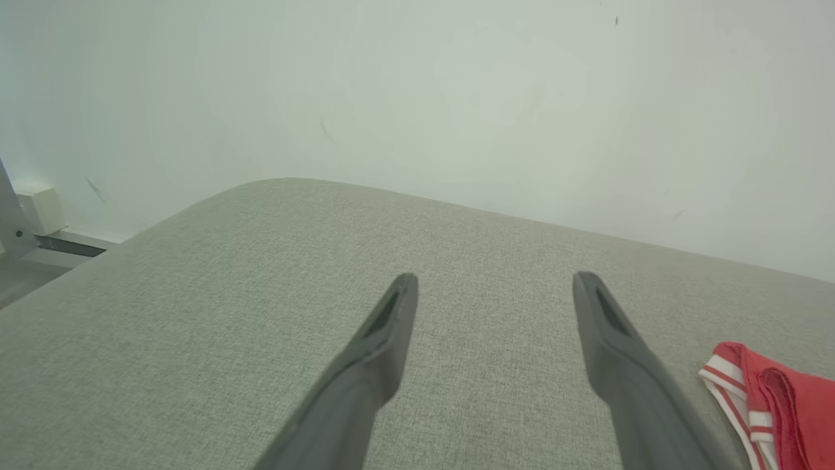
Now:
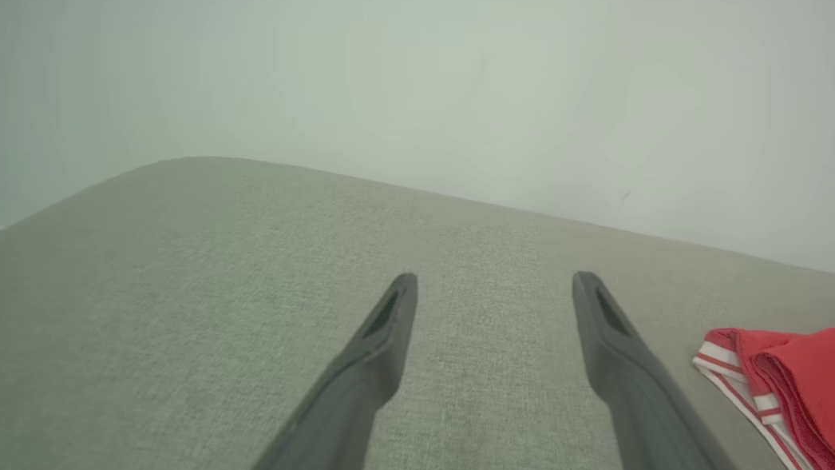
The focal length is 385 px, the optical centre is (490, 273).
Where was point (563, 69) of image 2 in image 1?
[617, 94]
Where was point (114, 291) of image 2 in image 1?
[234, 296]
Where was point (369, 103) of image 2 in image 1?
[433, 128]
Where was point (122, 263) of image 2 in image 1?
[237, 272]
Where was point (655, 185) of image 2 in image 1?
[708, 205]
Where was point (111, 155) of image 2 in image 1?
[202, 175]
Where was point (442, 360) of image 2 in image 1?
[517, 367]
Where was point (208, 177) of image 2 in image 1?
[297, 197]
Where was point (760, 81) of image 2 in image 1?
[818, 102]
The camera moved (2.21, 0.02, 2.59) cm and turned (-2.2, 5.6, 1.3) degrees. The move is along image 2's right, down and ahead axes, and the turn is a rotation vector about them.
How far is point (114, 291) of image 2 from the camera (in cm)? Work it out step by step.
Same point in image 1: (234, 296)
Lens distortion: too large to triangulate
Depth by eye: about 22.2 cm
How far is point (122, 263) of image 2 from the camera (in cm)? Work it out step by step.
Same point in image 1: (237, 272)
Lens distortion: too large to triangulate
Depth by eye: about 24.3 cm
